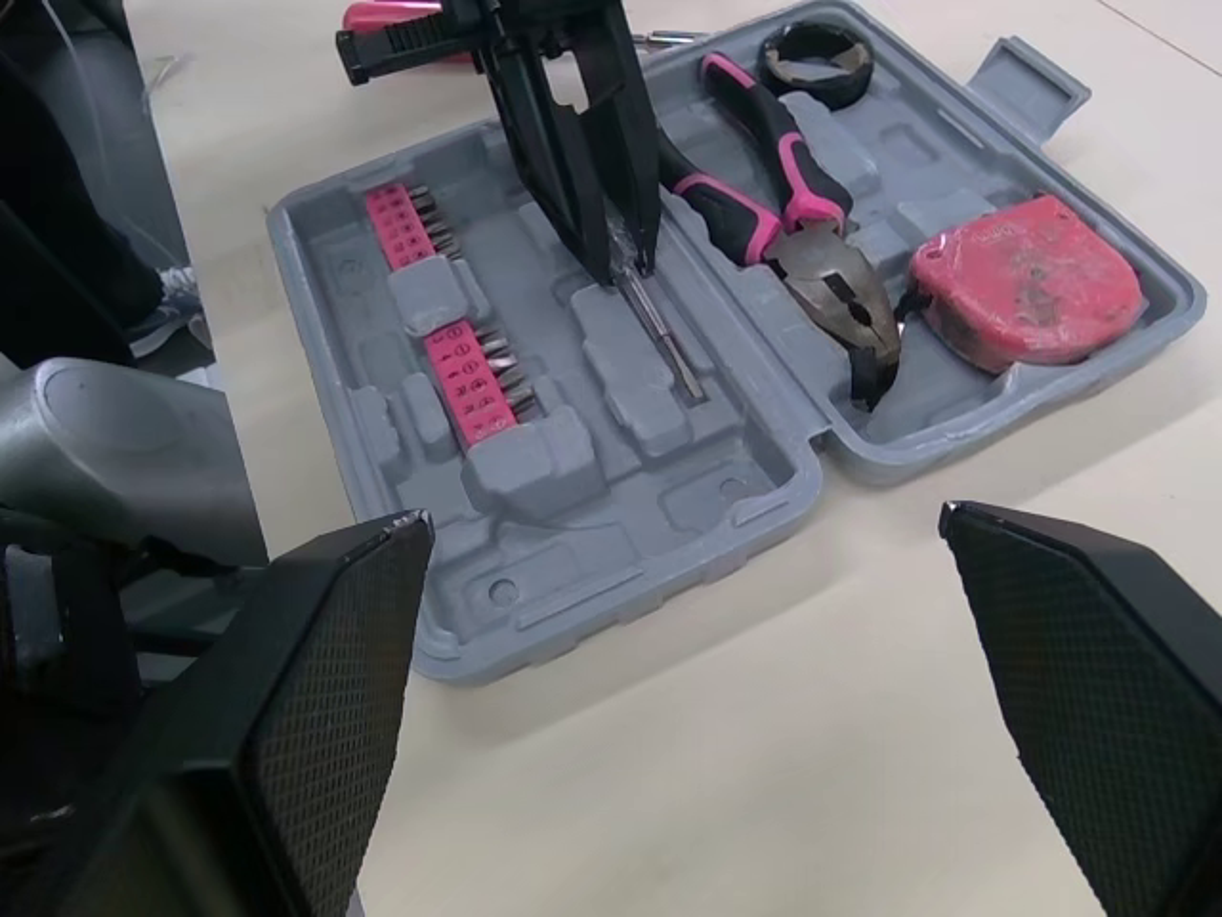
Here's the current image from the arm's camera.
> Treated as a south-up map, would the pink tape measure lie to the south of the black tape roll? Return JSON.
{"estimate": "no"}
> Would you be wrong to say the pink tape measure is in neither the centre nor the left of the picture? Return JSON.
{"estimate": "no"}
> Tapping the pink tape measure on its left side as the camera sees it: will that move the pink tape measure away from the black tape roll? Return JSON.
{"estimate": "yes"}
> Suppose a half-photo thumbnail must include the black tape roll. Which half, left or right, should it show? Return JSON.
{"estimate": "right"}
